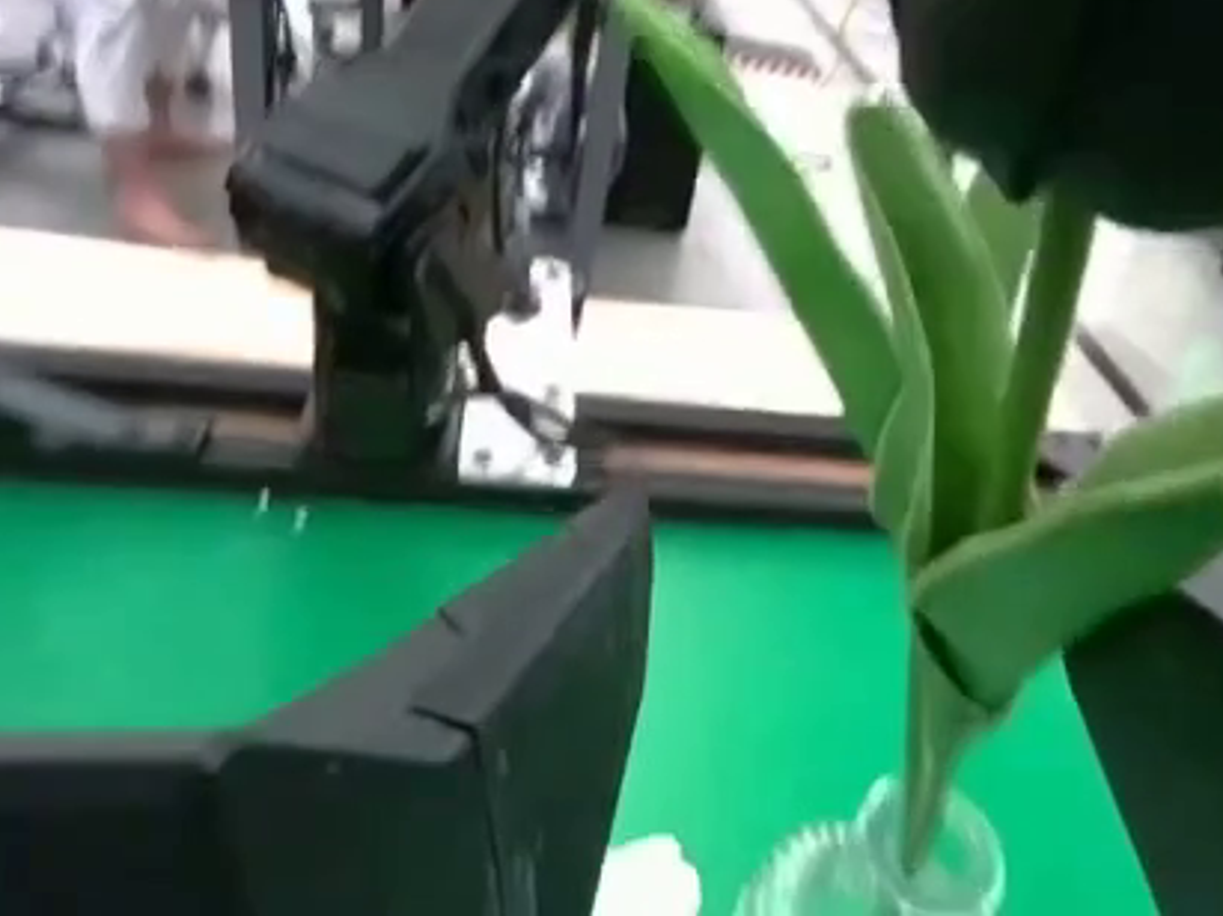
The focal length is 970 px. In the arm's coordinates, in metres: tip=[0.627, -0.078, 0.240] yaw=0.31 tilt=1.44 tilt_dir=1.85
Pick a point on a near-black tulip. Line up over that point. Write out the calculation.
Near-black tulip: at (1191, 25)
Where the gripper would land: (832, 538)
Gap right in the image ≈ 0.005 m
Gap up in the image ≈ -0.025 m, ignoring height (the point only appears above the landing spot because of the viewpoint)
Image right, in the arm's axes = (cos(yaw), sin(yaw)) = (cos(0.31), sin(0.31)) = (0.952, 0.305)
Image up, in the arm's axes = (-sin(yaw), cos(yaw)) = (-0.305, 0.952)
Move = gap right × image right + gap up × image up = 0.005 × (0.952, 0.305) + (-0.025) × (-0.305, 0.952) = (0.012, -0.022) m
New position = tip + move = (0.627, -0.078) + (0.012, -0.022) = (0.639, -0.100) m
Distance to move = √(0.012² + (-0.022)²) = 0.025 m
Lined up before the move (within 0.02 m)? 0.025 ≥ 0.02, so no
